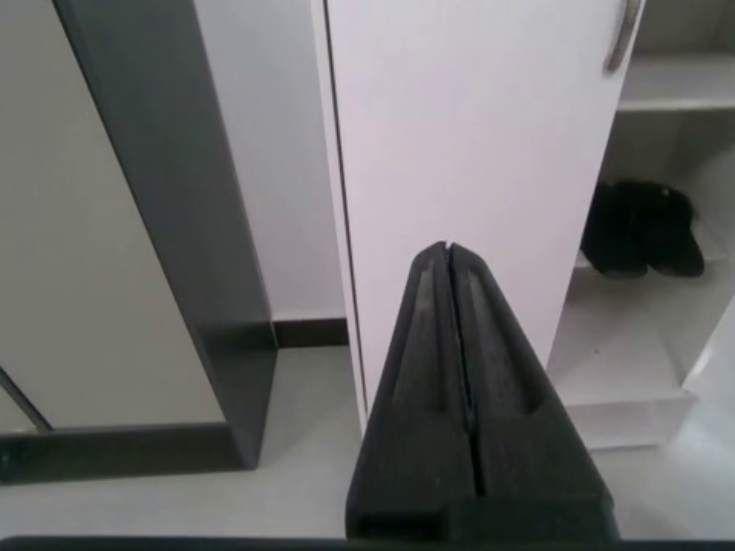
Camera distance of the point at column 182, row 228?
[A] 636 millimeters
[B] 1239 millimeters
Answer:
[A] 636 millimeters
Camera distance of the point at column 659, row 251?
[A] 644 millimeters
[B] 1404 millimeters
[C] 295 millimeters
Answer:
[A] 644 millimeters
Camera distance of the point at column 663, row 39?
[A] 334 millimeters
[B] 1425 millimeters
[C] 690 millimeters
Answer:
[C] 690 millimeters
Camera distance of the closed door located at column 472, row 138?
[A] 3383 millimeters
[B] 1779 millimeters
[C] 936 millimeters
[D] 492 millimeters
Answer:
[D] 492 millimeters
Camera distance of the point at column 121, row 69?
[A] 496 millimeters
[B] 915 millimeters
[C] 269 millimeters
Answer:
[A] 496 millimeters
Camera distance of the point at column 149, row 159?
[A] 930 millimeters
[B] 552 millimeters
Answer:
[B] 552 millimeters
